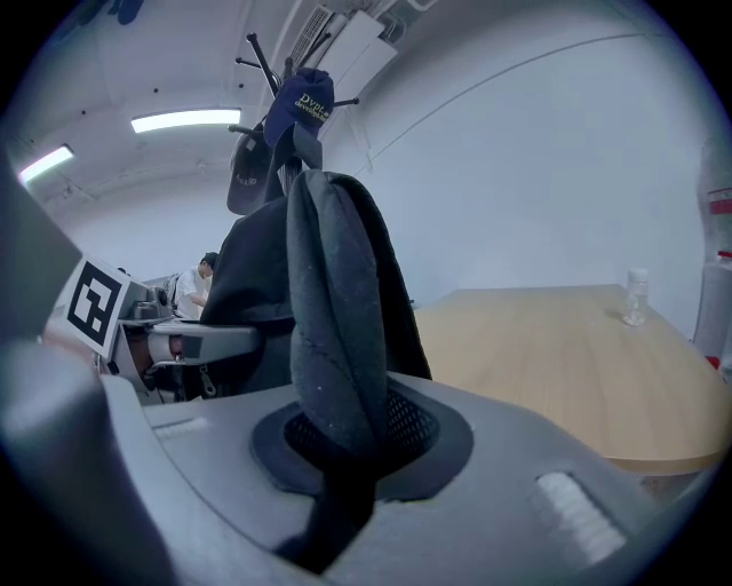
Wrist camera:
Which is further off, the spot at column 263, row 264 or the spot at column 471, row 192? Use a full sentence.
Of the spot at column 263, row 264 and the spot at column 471, row 192, the more distant from the viewpoint is the spot at column 471, row 192.
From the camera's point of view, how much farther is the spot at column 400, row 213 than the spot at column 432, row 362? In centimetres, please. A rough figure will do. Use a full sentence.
The range offset of the spot at column 400, row 213 beyond the spot at column 432, row 362 is 100 centimetres.
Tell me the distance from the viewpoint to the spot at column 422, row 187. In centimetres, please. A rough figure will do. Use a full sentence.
From the look of it, the spot at column 422, row 187 is 119 centimetres from the camera.
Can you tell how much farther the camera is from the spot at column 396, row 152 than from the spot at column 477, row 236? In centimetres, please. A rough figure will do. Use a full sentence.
Relative to the camera, the spot at column 396, row 152 is deeper than the spot at column 477, row 236 by 32 centimetres.
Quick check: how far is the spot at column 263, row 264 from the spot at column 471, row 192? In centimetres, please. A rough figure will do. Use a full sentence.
Measured point to point, the spot at column 263, row 264 and the spot at column 471, row 192 are 124 centimetres apart.
